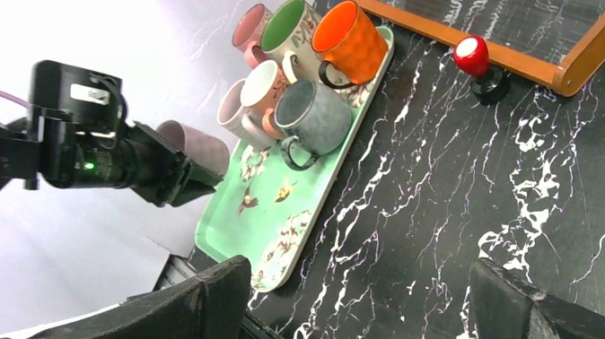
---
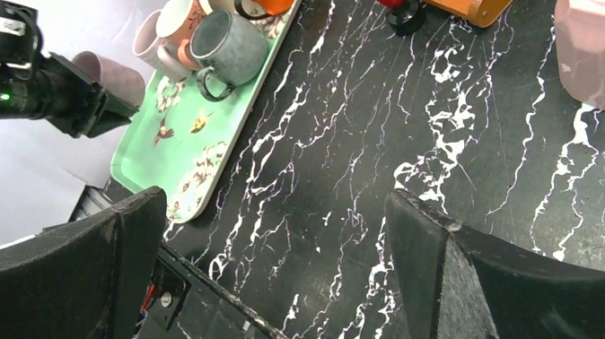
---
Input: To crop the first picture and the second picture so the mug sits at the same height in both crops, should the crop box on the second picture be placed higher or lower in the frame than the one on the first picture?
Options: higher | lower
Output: higher
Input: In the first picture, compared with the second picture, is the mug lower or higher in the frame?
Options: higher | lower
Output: lower
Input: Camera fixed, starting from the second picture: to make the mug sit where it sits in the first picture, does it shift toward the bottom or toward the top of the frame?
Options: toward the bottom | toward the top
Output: toward the bottom
